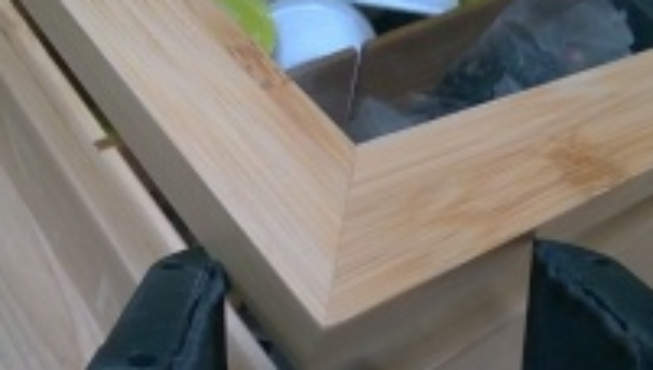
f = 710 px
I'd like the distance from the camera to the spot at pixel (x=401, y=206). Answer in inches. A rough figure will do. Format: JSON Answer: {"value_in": 4}
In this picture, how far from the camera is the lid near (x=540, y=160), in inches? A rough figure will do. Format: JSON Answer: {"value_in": 4}
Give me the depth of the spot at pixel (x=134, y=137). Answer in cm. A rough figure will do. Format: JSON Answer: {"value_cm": 12}
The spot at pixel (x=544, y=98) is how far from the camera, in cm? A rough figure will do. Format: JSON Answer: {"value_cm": 13}
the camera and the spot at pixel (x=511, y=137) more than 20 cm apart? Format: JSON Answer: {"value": false}
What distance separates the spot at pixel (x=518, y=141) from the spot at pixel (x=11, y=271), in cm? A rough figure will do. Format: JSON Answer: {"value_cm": 16}
